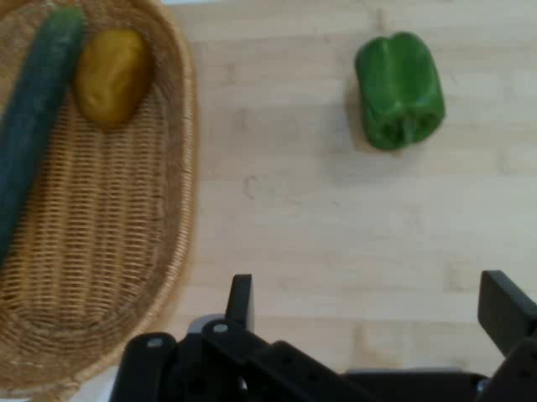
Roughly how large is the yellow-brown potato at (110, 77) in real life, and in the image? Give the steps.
True size ≈ 8.9 cm
Edge pixels: (86, 117), (139, 33)
Size in pixels = √((139 - 86)² + (117 - 33)²) = 99 px
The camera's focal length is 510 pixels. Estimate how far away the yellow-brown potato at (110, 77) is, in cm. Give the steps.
Distance = focal length × true size / size in pixels = 510 × 8.9 / 99 = 45.8 cm
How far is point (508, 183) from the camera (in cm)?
42.6
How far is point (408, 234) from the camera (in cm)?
42.8
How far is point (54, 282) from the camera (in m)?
0.46
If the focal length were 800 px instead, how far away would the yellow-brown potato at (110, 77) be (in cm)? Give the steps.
Distance = focal length × true size / size in pixels = 800 × 8.9 / 99 = 71.9 cm
